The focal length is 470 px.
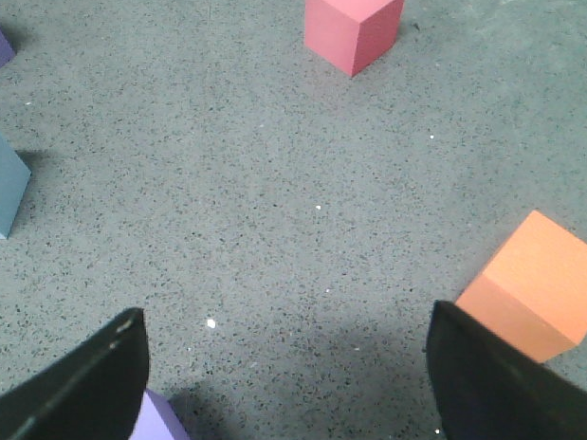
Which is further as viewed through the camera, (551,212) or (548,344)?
(551,212)

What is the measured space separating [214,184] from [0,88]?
224mm

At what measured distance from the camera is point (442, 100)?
421mm

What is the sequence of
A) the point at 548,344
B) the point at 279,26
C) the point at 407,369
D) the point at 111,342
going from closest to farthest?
the point at 111,342, the point at 548,344, the point at 407,369, the point at 279,26

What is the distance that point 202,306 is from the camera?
0.325 metres

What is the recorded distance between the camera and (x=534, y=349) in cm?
28.7

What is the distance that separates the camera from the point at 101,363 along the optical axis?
0.089 metres

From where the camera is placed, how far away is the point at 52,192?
1.205ft

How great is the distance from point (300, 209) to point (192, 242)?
0.086 m

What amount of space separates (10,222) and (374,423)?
0.295 m

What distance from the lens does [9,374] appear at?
302 millimetres

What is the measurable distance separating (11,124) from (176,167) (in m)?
0.152

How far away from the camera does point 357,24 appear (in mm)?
382

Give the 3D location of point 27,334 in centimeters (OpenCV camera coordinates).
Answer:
(-17.8, 7.6, 31.4)

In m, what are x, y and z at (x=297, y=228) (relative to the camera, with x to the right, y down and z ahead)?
(0.003, 0.006, 0.356)

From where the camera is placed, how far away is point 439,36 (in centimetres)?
46.1

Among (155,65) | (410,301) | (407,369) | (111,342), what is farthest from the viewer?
(155,65)

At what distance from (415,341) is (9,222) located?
1.004 feet

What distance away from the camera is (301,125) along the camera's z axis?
40.4 cm

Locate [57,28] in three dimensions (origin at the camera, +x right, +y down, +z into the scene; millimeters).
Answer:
(-232, -188, 457)

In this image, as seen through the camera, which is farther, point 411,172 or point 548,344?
point 411,172

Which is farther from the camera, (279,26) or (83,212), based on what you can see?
(279,26)

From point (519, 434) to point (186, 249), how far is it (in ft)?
0.960
